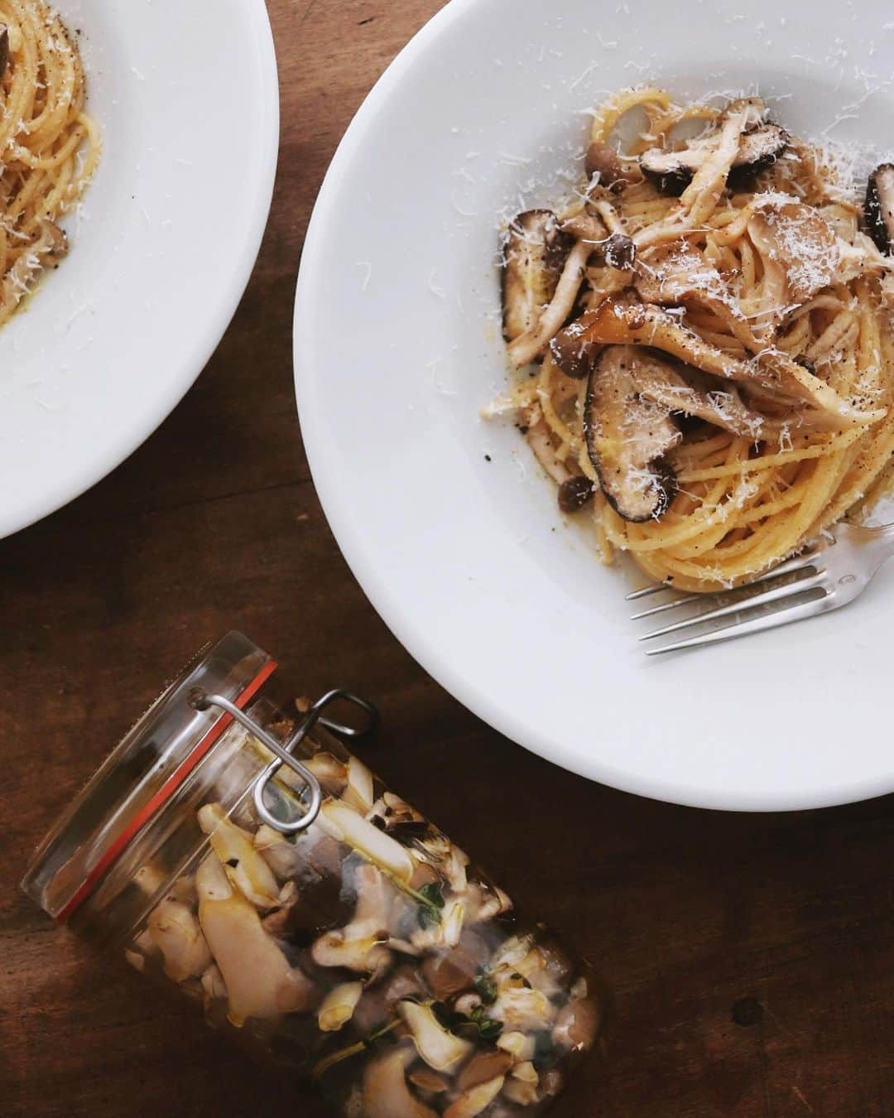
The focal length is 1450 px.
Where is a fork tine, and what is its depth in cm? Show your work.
Location: (766, 575)
Edge pixels: (623, 599), (820, 550)
Apparent size = sqrt((820 - 623)^2 + (599 - 550)^2) = 203 px
True size: about 5.9 cm
Depth = focal length * true size / apparent size = 1450 * 5.9 / 203 = 42.1 cm
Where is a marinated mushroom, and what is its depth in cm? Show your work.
Location: (628, 440)
Edge pixels: (606, 348), (648, 518)
Apparent size = sqrt((648 - 606)^2 + (518 - 348)^2) = 175 px
True size: about 4.9 cm
Depth = focal length * true size / apparent size = 1450 * 4.9 / 175 = 40.6 cm
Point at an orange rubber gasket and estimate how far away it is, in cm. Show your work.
Location: (163, 794)
Edge pixels: (58, 919), (275, 662)
Apparent size = sqrt((275 - 58)^2 + (919 - 662)^2) = 336 px
True size: about 8.8 cm
Depth = focal length * true size / apparent size = 1450 * 8.8 / 336 = 38.0 cm
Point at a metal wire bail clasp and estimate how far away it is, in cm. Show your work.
Location: (290, 746)
Edge pixels: (191, 705), (367, 732)
Apparent size = sqrt((367 - 191)^2 + (732 - 705)^2) = 178 px
True size: about 4.7 cm
Depth = focal length * true size / apparent size = 1450 * 4.7 / 178 = 38.3 cm
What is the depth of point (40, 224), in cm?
42.9
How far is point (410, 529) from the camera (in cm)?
40.1
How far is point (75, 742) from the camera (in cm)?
45.3
